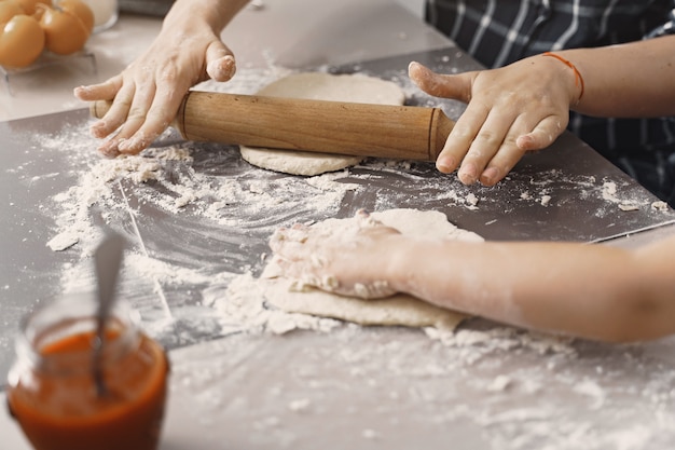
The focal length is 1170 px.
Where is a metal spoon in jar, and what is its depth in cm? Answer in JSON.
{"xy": [105, 298], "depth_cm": 80.7}
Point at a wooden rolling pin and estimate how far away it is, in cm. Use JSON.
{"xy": [311, 126], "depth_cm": 117.8}
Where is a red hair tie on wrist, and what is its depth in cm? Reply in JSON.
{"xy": [573, 68], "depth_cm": 120.7}
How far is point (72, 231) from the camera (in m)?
1.096
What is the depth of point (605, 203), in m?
1.121
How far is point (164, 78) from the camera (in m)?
1.232
